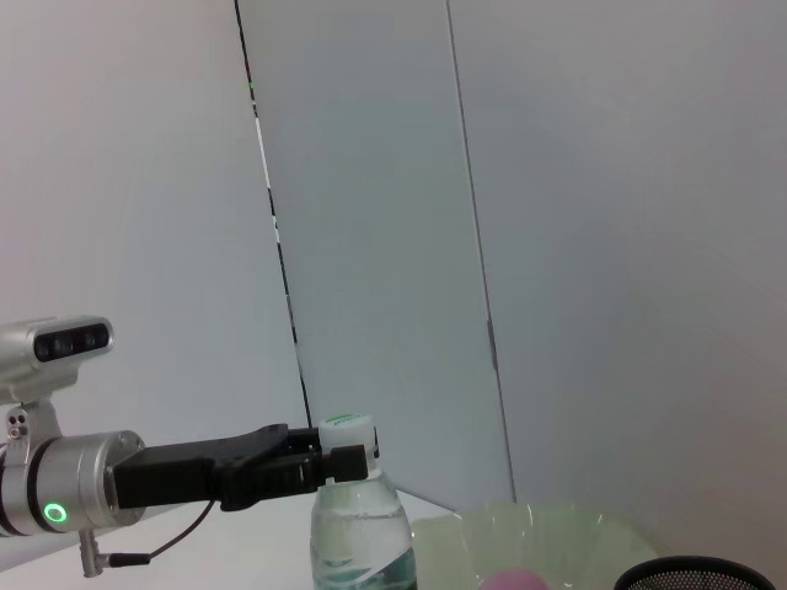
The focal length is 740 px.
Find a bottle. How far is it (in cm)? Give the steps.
Location: (362, 537)
Endpoints: (315, 502), (400, 502)
Size in pixels = 400 - 315 = 85 px
Actual size ≈ 4.9 cm
Distance = focal length · actual size / size in pixels = 740 · 4.9 / 85 = 42.7 cm
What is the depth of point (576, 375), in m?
0.60
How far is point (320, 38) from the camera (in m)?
0.81
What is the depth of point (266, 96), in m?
0.94
